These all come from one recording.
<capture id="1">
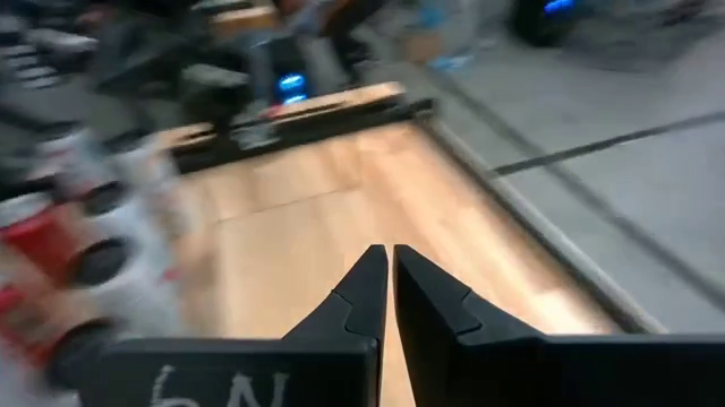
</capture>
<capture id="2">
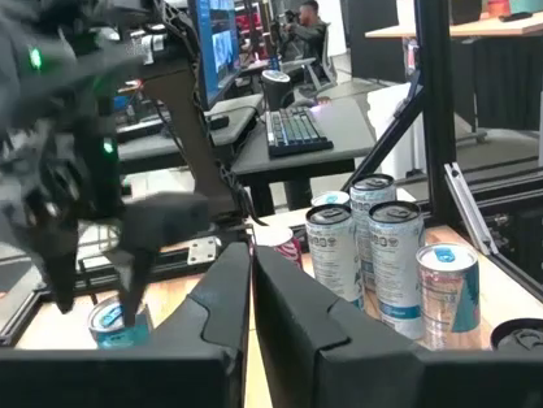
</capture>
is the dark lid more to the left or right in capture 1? left
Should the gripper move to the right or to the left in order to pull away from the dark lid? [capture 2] left
